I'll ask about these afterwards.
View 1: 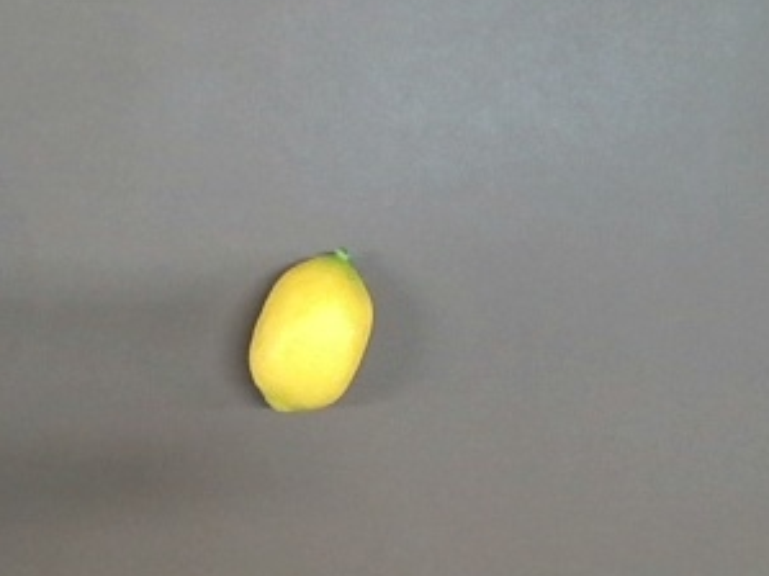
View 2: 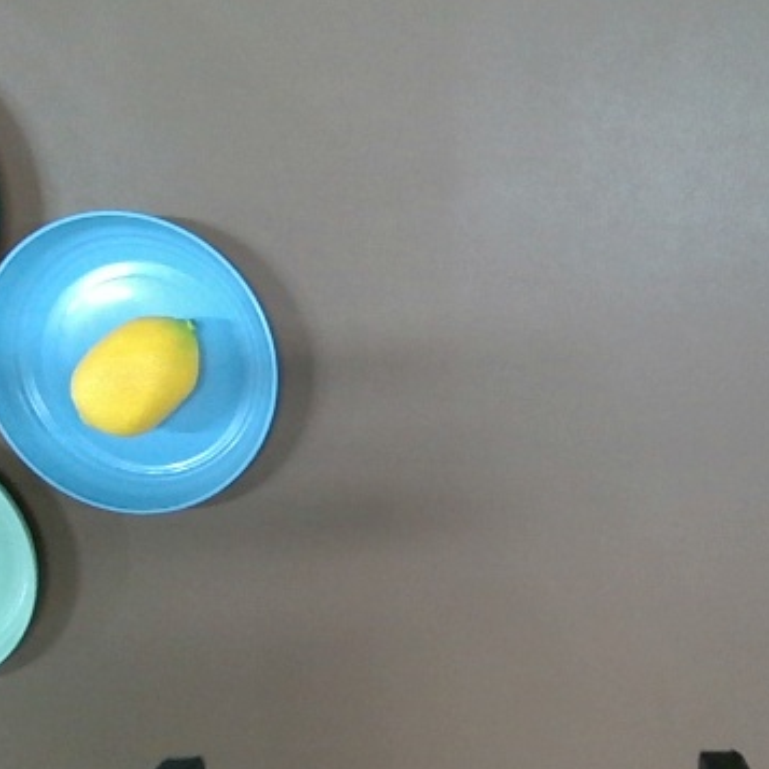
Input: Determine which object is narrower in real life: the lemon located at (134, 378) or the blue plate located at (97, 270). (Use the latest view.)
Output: lemon
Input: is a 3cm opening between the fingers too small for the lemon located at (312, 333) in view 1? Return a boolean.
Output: true
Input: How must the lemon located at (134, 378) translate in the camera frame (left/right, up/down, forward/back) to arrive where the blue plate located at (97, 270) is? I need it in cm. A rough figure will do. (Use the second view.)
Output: left by 4, up by 8, forward by 4
